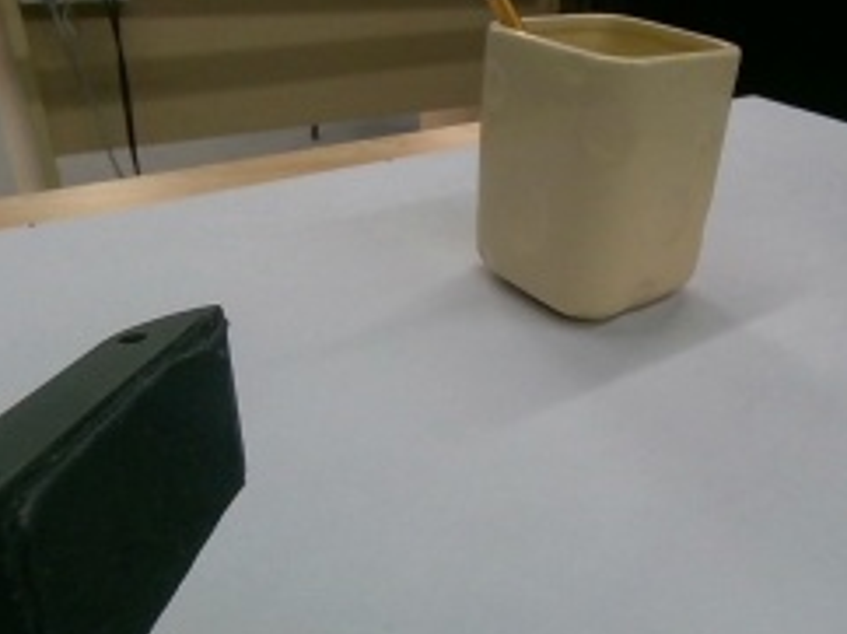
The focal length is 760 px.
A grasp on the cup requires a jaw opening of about 0.10 metres.
